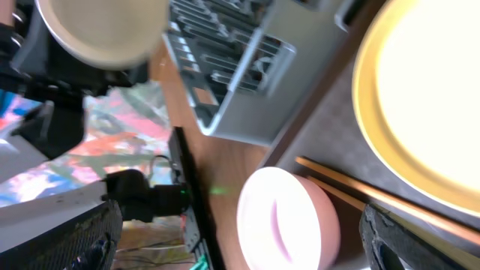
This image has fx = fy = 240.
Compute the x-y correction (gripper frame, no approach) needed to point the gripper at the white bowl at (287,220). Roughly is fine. The in-plane displacement from the gripper axis to the white bowl at (287,220) amounts to 6 cm to the right and 14 cm down.
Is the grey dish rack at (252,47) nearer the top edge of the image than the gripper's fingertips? Yes.
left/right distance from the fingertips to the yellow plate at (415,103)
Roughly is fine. Maybe 14 cm to the right.
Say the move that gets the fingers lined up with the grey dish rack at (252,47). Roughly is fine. Shift 1 cm to the right and 5 cm up.
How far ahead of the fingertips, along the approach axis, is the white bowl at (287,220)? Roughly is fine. 15 cm or so.
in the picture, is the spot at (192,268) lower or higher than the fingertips In the picture, the spot at (192,268) appears lower than the fingertips.
